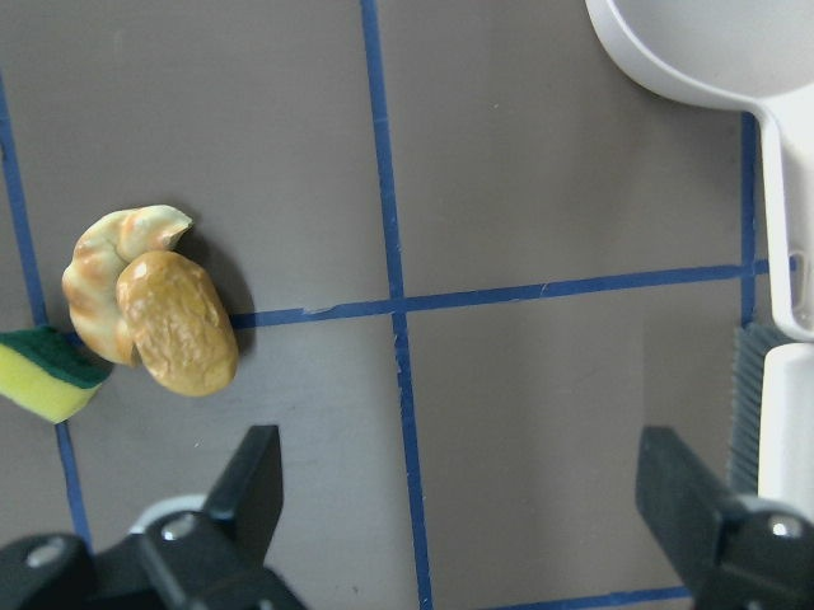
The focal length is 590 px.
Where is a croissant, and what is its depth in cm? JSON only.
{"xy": [125, 234], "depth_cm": 35.8}
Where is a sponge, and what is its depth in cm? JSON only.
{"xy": [46, 375], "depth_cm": 35.5}
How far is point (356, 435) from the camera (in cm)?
40.6
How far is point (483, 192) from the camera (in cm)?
38.6
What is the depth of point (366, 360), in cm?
39.9
